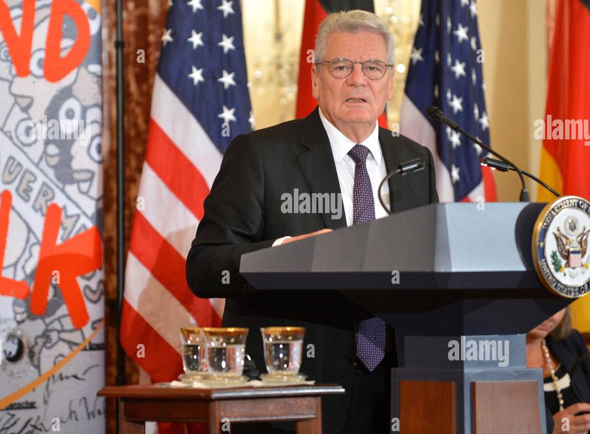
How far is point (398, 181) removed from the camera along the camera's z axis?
467 cm

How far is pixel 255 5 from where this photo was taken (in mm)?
8924

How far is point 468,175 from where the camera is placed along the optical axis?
807 centimetres

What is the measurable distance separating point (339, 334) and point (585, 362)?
269cm

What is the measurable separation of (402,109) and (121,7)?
141 centimetres

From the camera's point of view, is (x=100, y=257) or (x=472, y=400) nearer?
(x=472, y=400)

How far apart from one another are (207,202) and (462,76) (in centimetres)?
377

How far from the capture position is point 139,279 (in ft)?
23.7

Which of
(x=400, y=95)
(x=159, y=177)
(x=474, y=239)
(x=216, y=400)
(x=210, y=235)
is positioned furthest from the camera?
(x=400, y=95)

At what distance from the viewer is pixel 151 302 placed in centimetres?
726

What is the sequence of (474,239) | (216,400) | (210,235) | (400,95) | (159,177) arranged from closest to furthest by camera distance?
(474,239), (216,400), (210,235), (159,177), (400,95)

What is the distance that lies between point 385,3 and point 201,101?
6.13 ft

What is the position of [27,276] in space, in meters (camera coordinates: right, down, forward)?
(-1.09, 0.24, 7.38)

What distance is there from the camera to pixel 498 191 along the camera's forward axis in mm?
9234

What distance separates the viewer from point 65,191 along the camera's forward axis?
7.53 meters

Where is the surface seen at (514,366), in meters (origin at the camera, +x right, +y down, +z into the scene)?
(0.34, 0.23, 2.78)

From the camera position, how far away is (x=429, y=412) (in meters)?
2.71

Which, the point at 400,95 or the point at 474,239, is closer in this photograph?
the point at 474,239

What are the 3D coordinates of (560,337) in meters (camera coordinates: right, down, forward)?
(0.93, 0.42, 6.32)

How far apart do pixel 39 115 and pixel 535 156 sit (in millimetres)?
2893

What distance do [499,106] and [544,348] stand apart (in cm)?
329

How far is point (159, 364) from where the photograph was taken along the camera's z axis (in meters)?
7.28
